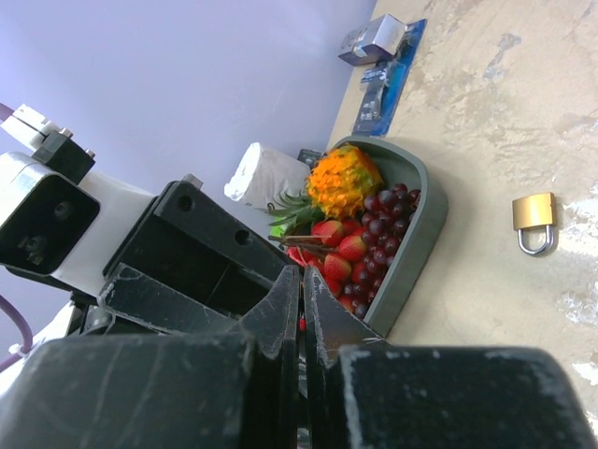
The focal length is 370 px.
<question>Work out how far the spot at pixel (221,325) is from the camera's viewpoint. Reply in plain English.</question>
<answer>The distance between the lens and the spot at pixel (221,325) is 0.167 m.</answer>
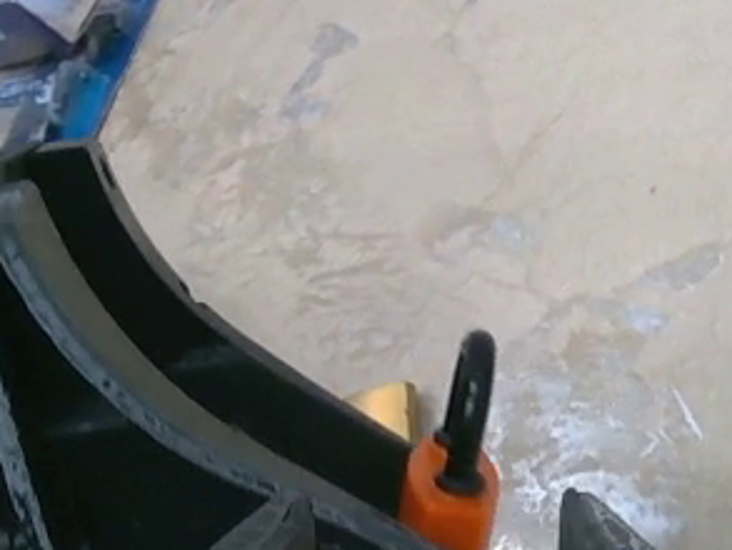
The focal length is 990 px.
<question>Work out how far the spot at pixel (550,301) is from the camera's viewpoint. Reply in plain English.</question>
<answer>The distance between the lens and the spot at pixel (550,301) is 0.352 m.</answer>
